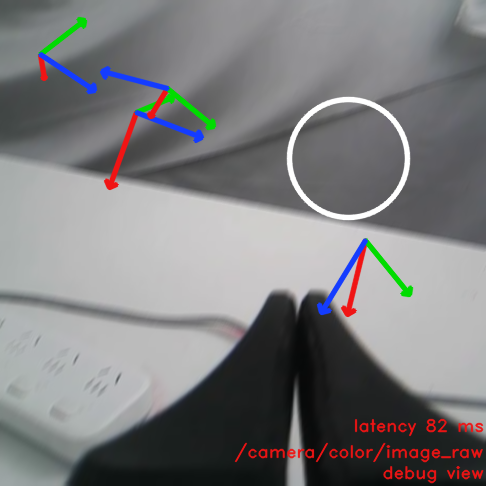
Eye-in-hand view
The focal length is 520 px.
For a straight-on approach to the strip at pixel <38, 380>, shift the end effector 0.178 m to the left and 0.170 m down.
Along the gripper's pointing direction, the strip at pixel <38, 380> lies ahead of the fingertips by 0.208 m.
